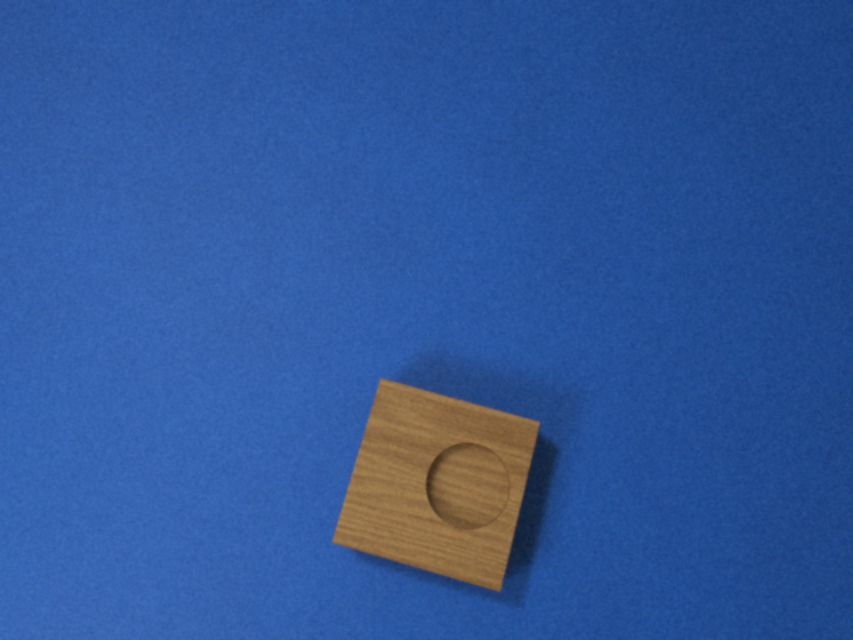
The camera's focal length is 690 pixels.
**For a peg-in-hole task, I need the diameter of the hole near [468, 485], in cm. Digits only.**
5

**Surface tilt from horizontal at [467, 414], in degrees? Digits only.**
0

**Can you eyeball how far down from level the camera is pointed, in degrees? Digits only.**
76

